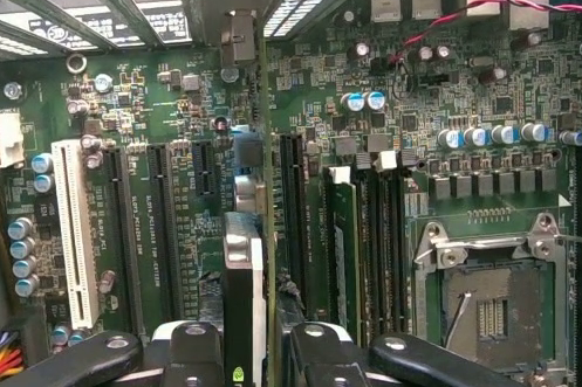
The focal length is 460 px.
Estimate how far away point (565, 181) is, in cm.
22.3
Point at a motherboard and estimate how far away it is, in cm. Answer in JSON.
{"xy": [420, 180], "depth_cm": 22.1}
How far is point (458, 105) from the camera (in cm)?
21.8
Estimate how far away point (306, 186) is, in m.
0.219
